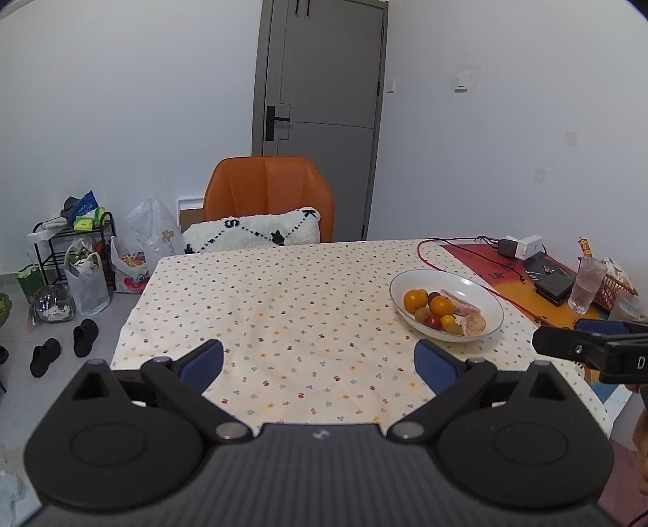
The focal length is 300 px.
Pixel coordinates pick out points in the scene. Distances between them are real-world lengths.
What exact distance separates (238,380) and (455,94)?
1538 mm

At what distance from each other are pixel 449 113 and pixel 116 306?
2.236 metres

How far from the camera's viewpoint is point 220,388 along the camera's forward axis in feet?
1.077

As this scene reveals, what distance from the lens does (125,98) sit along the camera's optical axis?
54.81 inches

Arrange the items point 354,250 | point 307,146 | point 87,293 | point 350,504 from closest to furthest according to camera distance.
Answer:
point 350,504, point 354,250, point 87,293, point 307,146

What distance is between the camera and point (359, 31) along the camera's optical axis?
62.92 inches

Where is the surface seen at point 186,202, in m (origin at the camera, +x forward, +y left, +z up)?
(1.846, 0.896, 0.456)

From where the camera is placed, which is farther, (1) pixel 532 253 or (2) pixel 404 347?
(1) pixel 532 253

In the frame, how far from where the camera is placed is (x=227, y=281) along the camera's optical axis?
1.816 feet

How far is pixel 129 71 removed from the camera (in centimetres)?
131.3

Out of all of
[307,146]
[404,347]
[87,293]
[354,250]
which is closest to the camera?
[404,347]

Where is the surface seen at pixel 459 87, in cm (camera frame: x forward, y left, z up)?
(116.6, -68.4, 90.3)

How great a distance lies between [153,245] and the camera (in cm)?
161.5

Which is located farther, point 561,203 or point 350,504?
point 561,203

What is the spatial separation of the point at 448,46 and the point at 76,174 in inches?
95.25

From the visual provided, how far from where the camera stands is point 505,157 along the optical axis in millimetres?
1009

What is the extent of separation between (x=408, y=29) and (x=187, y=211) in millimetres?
1894

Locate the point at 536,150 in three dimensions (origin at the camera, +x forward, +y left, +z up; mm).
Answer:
(846, -810, 452)

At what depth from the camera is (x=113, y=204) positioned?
1.679 m

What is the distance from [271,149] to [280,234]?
3.593 feet

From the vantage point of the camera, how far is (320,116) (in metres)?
1.849

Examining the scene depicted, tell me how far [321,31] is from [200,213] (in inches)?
58.82
